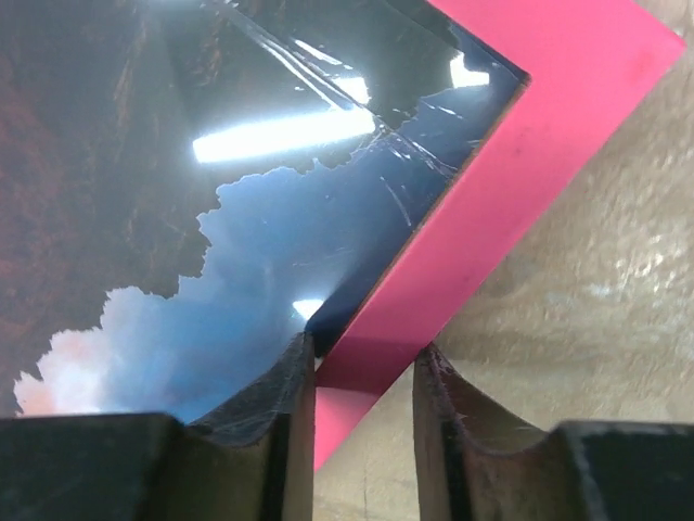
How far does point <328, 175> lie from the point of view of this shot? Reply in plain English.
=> From the viewpoint of this photo, point <328, 175> is 13.5 cm away.
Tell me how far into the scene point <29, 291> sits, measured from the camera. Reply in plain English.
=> Looking through the camera, point <29, 291> is about 19.3 cm away.
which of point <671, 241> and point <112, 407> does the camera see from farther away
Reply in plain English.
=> Between point <671, 241> and point <112, 407>, the object deeper in the scene is point <112, 407>.
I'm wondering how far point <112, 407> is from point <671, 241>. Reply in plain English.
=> Point <671, 241> and point <112, 407> sit about 21.6 cm from each other.
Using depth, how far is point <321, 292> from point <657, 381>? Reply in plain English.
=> The vector from point <321, 292> to point <657, 381> has a length of 10.4 cm.
